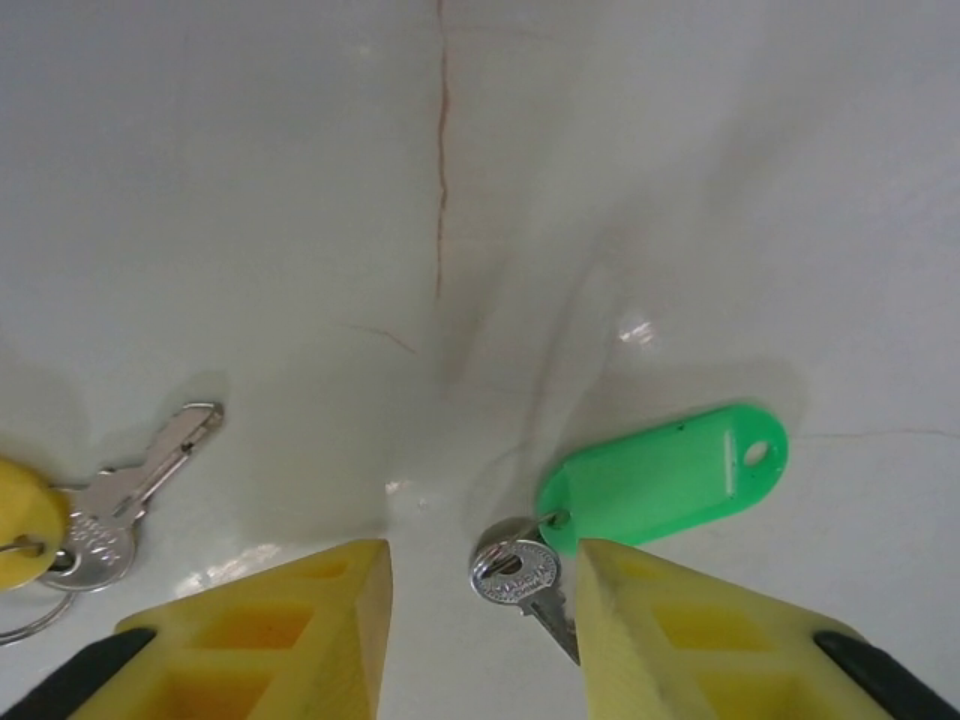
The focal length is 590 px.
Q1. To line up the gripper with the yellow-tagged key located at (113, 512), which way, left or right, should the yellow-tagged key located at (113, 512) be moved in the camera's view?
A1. right

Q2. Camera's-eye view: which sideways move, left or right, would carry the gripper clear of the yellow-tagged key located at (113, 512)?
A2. right

